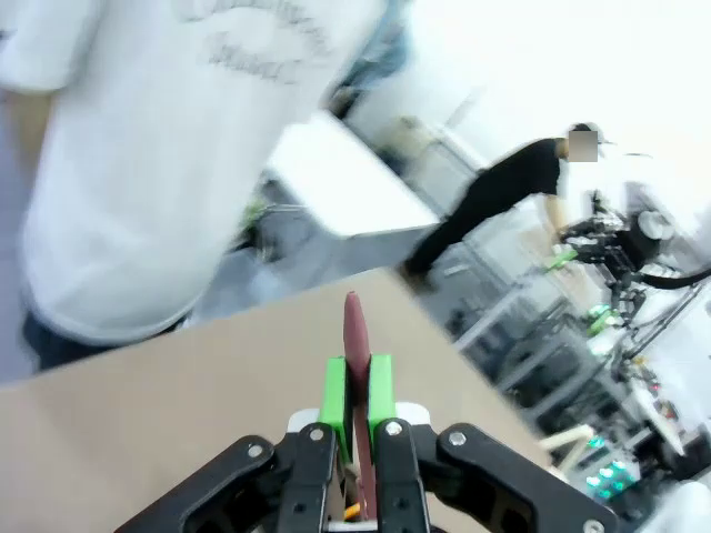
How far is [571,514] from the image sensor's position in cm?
6.4

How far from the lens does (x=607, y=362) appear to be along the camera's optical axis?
6.644 ft

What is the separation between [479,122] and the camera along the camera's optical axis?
3.782 m

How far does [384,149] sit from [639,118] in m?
2.691

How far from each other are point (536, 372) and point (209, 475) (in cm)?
294.5

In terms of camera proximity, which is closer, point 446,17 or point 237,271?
point 237,271

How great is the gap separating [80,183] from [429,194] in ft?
13.414

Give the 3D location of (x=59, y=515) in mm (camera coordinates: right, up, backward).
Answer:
(-270, -219, -243)

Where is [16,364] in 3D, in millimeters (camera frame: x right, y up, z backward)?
(-1201, -322, -1025)

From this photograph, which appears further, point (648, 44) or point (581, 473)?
point (648, 44)

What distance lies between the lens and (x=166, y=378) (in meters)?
0.426

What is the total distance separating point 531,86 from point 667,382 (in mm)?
2916

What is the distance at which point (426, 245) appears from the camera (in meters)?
2.721

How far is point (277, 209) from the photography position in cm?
253.3

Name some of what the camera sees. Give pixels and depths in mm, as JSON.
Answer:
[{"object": "dark reddish-brown pen", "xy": [356, 334], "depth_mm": 141}]

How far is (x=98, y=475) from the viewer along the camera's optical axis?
0.298 metres

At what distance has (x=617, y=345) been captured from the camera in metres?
2.070

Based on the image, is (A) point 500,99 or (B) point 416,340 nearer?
(B) point 416,340
